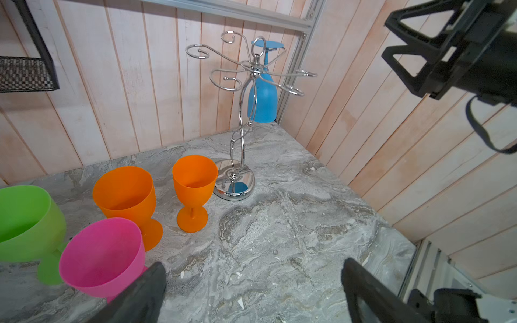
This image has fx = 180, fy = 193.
**Question:** If the arm must grab whichever item is horizontally nearer the left edge of the image, which does it take, the green goblet seen at (x=42, y=239) or the orange goblet seen at (x=194, y=171)?
1. the green goblet
2. the orange goblet
**Answer:** 1.

**Question:** If the frame stays fixed, which way must the picture move to put the green goblet seen at (x=42, y=239) in the centre, right or left?
1. left
2. right
**Answer:** 2.

**Question:** If something moved straight from the lens to each object at the same pace, which trip, to the orange goblet seen at (x=194, y=171) or the green goblet seen at (x=42, y=239), would be quicker?
1. the orange goblet
2. the green goblet
**Answer:** 2.

**Question:** If I draw an arrow from the gripper to the orange goblet seen at (x=194, y=171), does it point right or left?
1. right
2. left
**Answer:** 2.

**Question:** Is the sign of range_to(the green goblet seen at (x=42, y=239)) minus range_to(the orange goblet seen at (x=194, y=171)) positive or negative?
1. negative
2. positive
**Answer:** 1.

